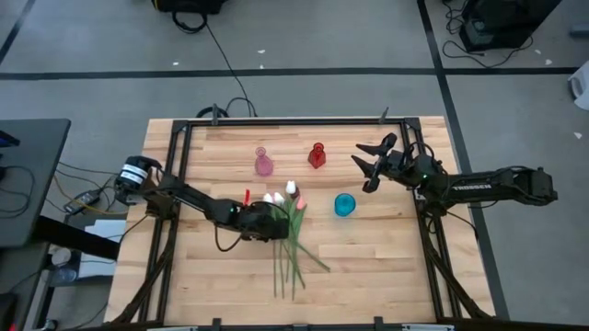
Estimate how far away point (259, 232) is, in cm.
78.5
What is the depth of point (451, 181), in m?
0.818
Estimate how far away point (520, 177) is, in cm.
75.9
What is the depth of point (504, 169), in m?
0.740
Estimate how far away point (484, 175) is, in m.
0.766
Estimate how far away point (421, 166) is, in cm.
77.4
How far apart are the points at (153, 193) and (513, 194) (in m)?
0.886
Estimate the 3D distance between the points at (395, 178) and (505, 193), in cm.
28.0
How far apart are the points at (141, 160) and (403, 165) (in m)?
0.696
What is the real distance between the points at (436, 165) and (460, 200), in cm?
17.8
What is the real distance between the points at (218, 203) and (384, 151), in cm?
49.4
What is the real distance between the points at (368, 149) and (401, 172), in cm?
11.5
